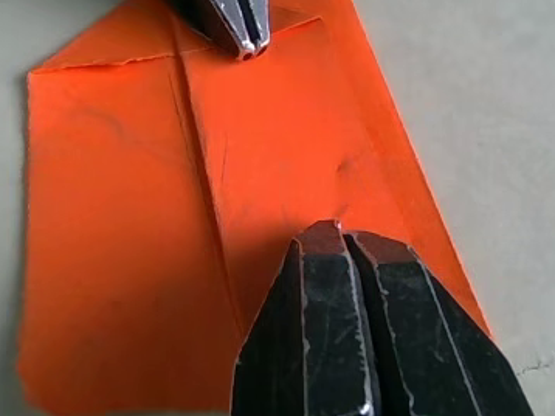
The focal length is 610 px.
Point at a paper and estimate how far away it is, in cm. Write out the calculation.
Position in the image: (182, 160)
Endpoints: (26, 243), (388, 92)
Span in the image = √((388 - 26)² + (243 - 92)²) = 392 px
Real span ≈ 7.7 cm
Depth = focal length · real span / span in the image = 610 · 7.7 / 392 = 12.0 cm
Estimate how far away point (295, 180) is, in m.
0.12
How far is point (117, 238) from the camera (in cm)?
10.9
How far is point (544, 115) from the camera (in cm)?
13.0
